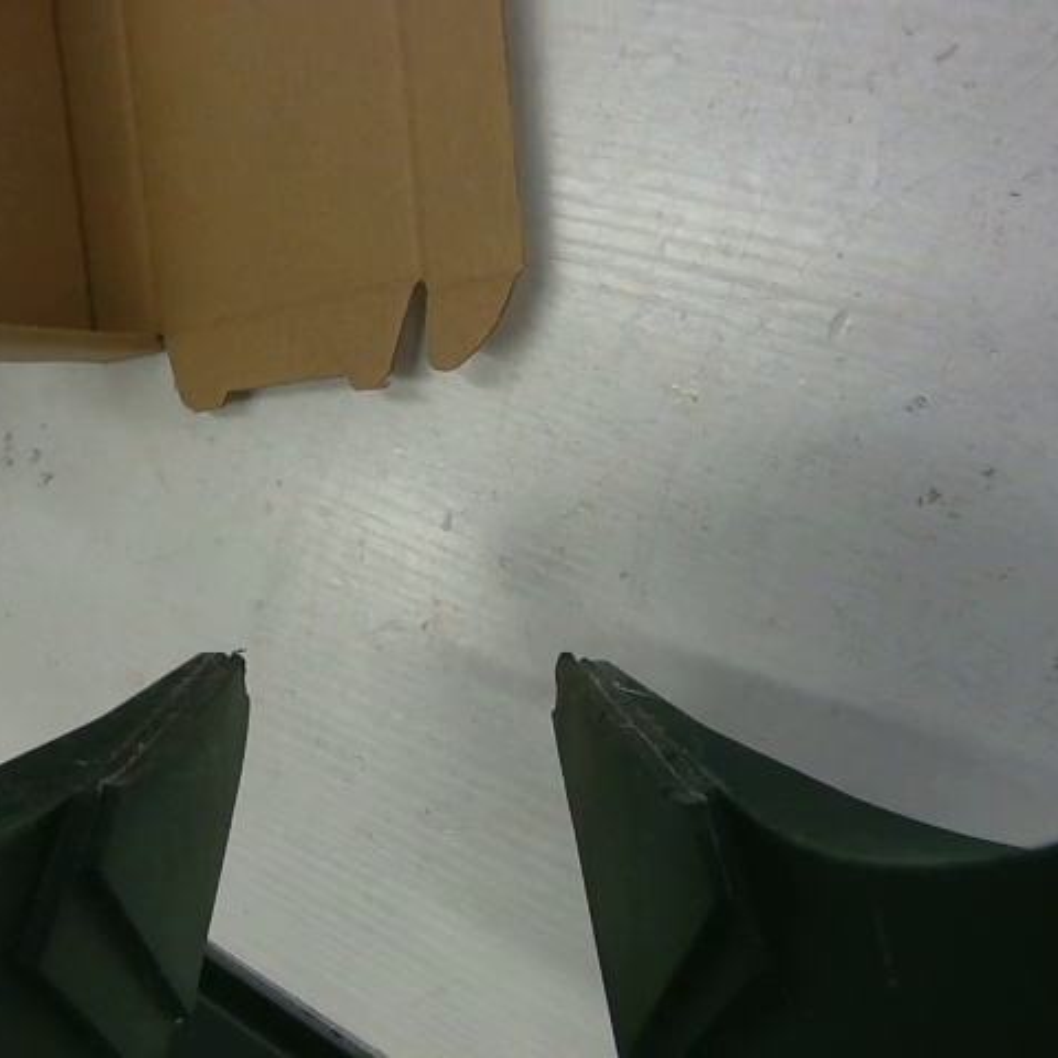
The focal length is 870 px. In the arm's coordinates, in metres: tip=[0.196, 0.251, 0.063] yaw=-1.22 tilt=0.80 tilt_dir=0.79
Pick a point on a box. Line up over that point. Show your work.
Box: pixel (223, 181)
Spot straight below the gripper: (497, 564)
Error right in the picture ≈ -0.074 m
Error up in the picture ≈ 0.093 m
Picture right, in the arm's axes = (cos(yaw), sin(yaw)) = (cos(-1.22), sin(-1.22)) = (0.344, -0.939)
Picture up, in the arm's axes = (-sin(yaw), cos(yaw)) = (0.939, 0.344)
Move = error right × picture right + error up × picture up = -0.074 × (0.344, -0.939) + 0.093 × (0.939, 0.344) = (0.062, 0.101) m
Target = tip + move = (0.196, 0.251) + (0.062, 0.101) = (0.258, 0.352) m
Distance to move = √(0.062² + 0.101²) = 0.119 m
Lined up before the move (within 0.02 m)? 0.119 ≥ 0.02, so no
